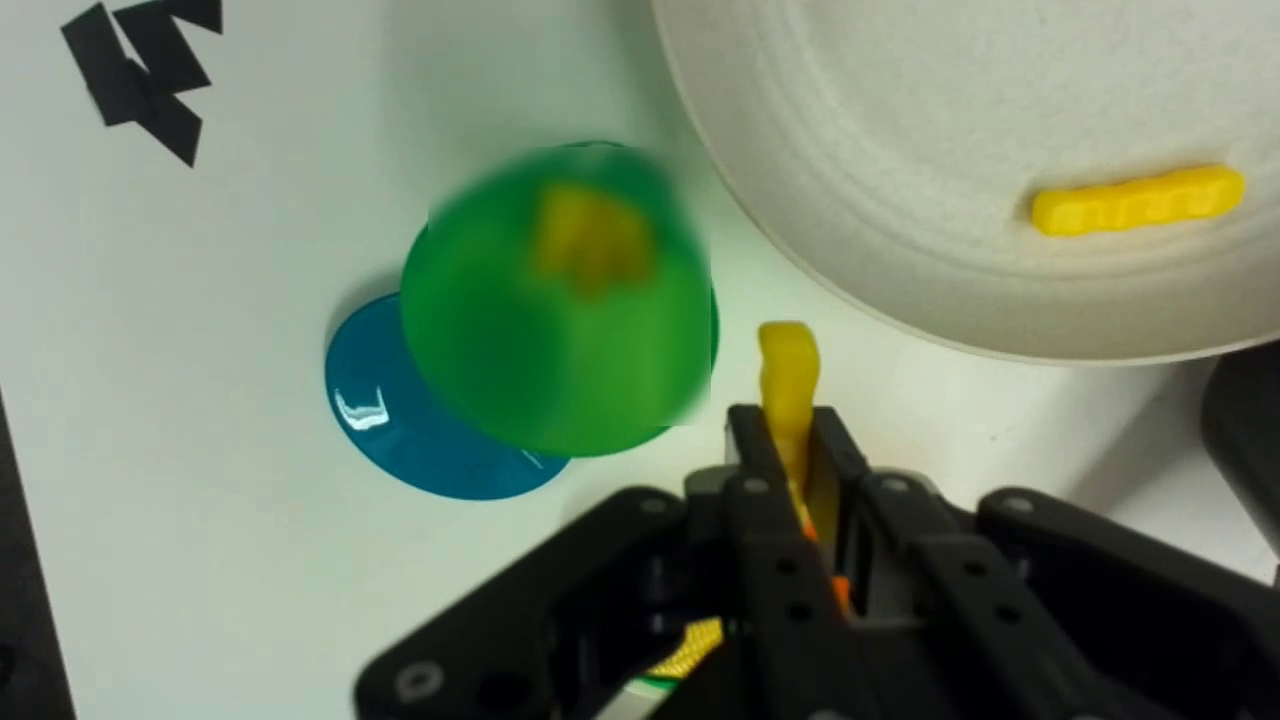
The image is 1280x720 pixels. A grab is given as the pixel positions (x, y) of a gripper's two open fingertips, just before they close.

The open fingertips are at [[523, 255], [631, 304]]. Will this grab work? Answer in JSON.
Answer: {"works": false, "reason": "too_narrow"}

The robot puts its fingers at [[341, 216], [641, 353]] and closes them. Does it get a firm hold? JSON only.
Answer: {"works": false, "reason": "finger_hits_object"}

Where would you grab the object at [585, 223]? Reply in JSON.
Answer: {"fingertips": [[417, 214], [728, 341]]}

